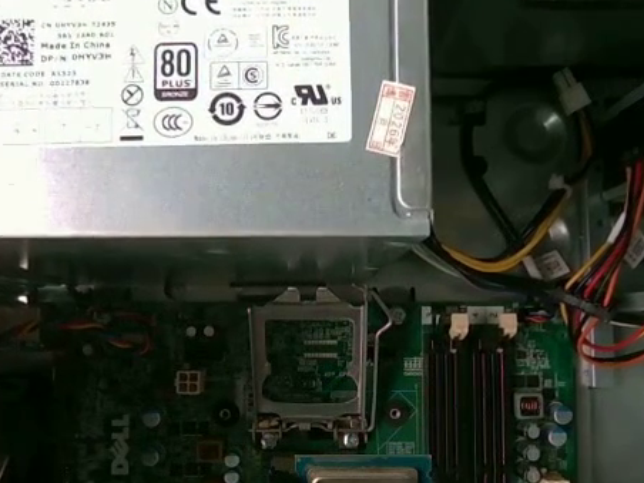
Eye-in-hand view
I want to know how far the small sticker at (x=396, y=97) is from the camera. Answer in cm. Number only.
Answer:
11.4
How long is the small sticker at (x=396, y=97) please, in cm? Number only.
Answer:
1.4
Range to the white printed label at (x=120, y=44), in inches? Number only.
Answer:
4.5
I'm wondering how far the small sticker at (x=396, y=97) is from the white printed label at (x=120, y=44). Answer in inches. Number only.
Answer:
2.3
